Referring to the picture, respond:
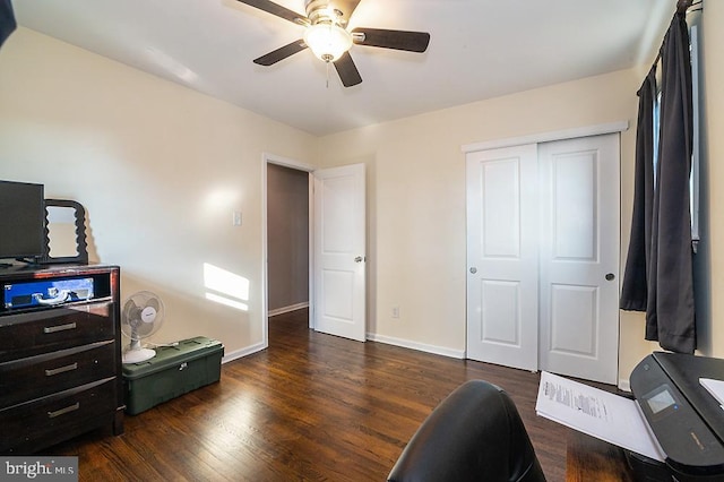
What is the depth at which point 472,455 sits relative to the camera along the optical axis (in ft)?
1.77

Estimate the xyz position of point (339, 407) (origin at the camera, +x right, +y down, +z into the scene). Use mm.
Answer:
(-155, 1169, 2273)

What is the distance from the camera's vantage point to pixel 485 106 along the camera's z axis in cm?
306

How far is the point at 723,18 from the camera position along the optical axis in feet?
4.06

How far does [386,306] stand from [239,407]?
1.86 m

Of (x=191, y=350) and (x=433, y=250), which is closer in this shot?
(x=191, y=350)

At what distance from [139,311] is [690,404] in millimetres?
2747

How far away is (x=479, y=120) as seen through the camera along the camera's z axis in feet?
10.1

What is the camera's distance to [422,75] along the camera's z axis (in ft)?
8.50

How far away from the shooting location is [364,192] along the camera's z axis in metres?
3.70

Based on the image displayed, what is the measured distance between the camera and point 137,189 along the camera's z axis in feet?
8.16

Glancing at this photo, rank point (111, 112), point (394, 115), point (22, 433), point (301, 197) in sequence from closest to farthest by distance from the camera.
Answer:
point (22, 433)
point (111, 112)
point (394, 115)
point (301, 197)

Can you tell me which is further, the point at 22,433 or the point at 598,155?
the point at 598,155

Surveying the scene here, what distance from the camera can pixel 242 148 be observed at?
3.25m

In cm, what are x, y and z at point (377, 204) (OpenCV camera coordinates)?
(18, -42, 373)

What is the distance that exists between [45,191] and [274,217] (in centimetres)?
310

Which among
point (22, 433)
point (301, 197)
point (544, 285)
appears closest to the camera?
point (22, 433)

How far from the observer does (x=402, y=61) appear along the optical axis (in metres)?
2.39

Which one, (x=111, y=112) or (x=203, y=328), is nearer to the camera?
(x=111, y=112)

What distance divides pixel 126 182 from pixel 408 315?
281 cm

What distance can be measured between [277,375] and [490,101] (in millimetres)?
3138

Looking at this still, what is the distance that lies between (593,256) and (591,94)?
131 cm

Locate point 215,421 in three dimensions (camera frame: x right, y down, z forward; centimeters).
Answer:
(-95, 117, 210)
